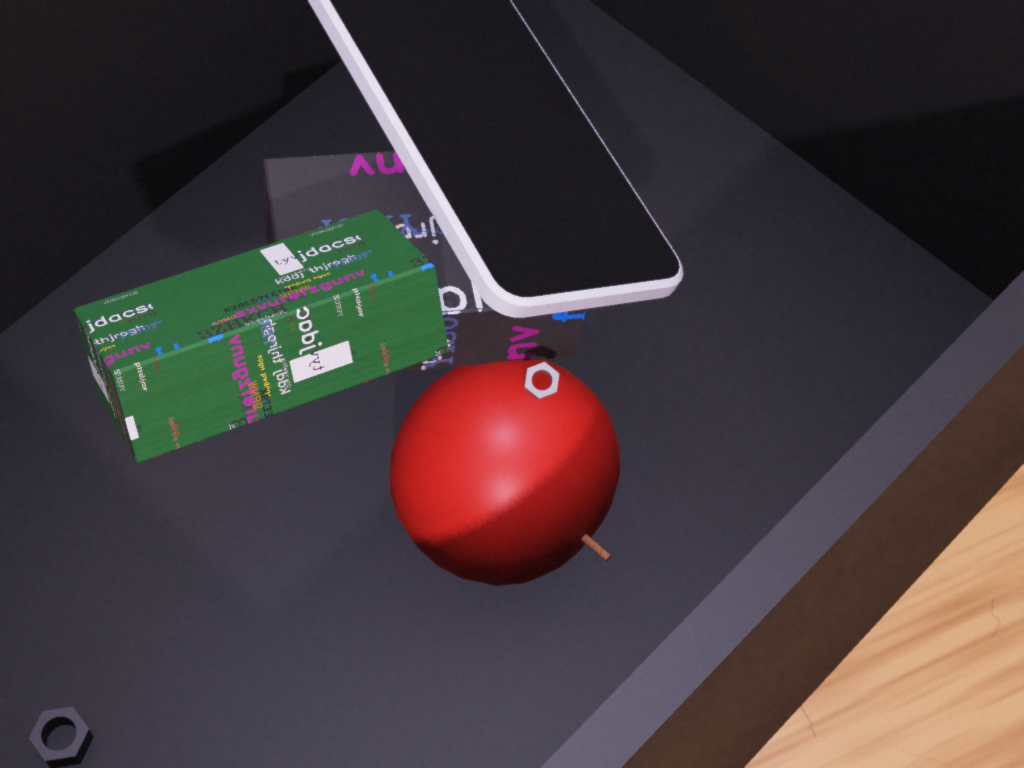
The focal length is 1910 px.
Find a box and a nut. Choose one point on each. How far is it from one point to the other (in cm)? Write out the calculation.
Box: at (261, 333), depth ≈ 50.3 cm
Nut: at (52, 723), depth ≈ 59.4 cm
Difference across the image ≈ 14.2 cm
Depth difference = 59.4 - 50.3 = 9.1 cm
Straight-line distance = sqrt(difference across the image^2 + depth difference^2) = sqrt(14.2^2 + 9.1^2) = 16.9 cm
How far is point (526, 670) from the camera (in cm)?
60.8
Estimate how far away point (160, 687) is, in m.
0.60
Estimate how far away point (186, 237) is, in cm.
68.4
